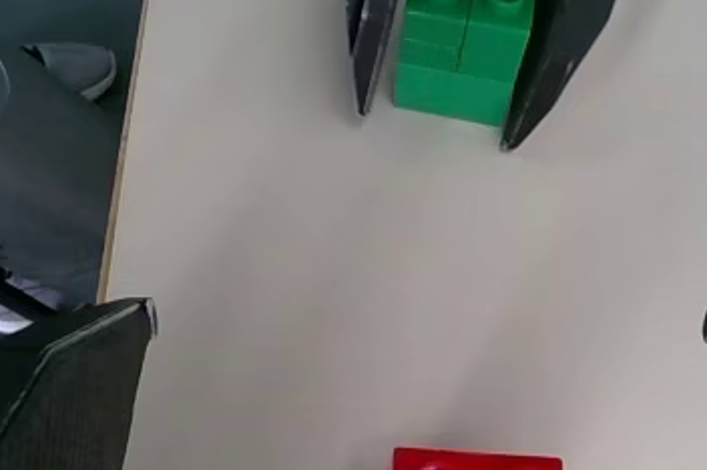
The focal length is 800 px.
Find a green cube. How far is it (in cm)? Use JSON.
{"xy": [499, 31], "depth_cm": 19.1}
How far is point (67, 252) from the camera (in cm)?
43.2
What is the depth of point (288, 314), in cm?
19.2
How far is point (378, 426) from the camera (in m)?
0.179
